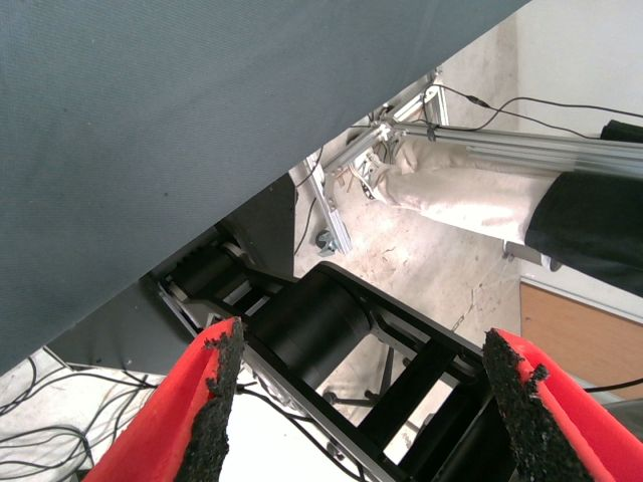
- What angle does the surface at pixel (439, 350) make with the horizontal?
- 88°.
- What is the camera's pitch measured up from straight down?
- 44°.
